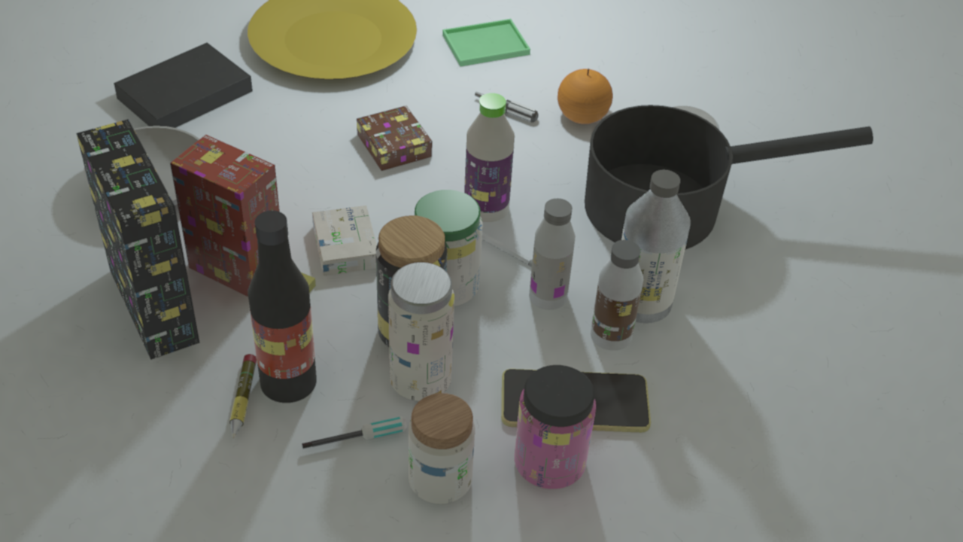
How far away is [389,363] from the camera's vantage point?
1312mm

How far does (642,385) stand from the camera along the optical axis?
1295mm

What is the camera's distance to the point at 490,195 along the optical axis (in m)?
1.45

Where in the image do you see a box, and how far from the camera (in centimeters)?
(344, 240), 141.1 centimeters

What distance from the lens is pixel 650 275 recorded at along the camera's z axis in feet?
4.32

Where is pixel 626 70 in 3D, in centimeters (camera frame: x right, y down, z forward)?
(20.5, -28.4, 171.6)

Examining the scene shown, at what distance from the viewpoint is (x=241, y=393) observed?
1256 millimetres

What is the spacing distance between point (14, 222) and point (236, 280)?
0.30 m

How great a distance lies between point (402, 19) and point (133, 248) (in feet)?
2.29

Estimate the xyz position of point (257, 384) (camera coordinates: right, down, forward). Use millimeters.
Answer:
(-237, 120, 1284)

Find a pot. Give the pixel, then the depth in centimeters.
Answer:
(683, 153), 153.5 centimeters

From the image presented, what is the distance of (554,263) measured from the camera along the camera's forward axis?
132.7 centimetres

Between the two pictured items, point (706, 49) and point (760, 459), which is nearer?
point (760, 459)

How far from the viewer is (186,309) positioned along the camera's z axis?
127.8 centimetres

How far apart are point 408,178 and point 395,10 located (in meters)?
0.36

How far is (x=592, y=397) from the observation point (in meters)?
1.14

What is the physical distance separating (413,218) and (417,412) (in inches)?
8.93

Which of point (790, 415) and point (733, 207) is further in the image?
point (733, 207)

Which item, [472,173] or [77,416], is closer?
[77,416]
